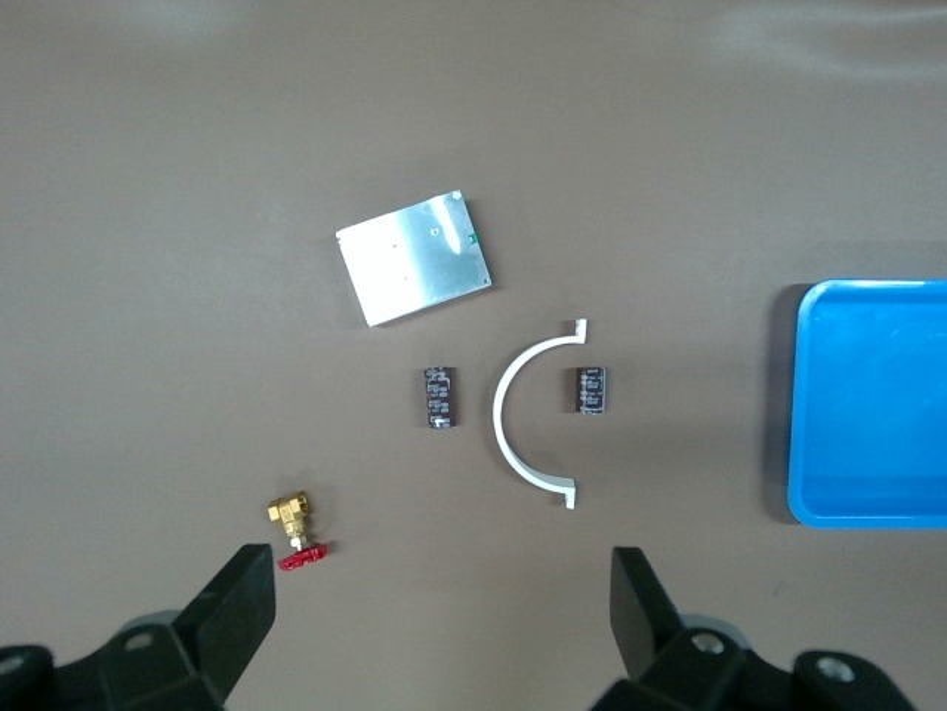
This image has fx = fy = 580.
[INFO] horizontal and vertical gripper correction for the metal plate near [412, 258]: 0.056 m left, 0.128 m up
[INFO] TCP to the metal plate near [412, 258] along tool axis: 0.414 m
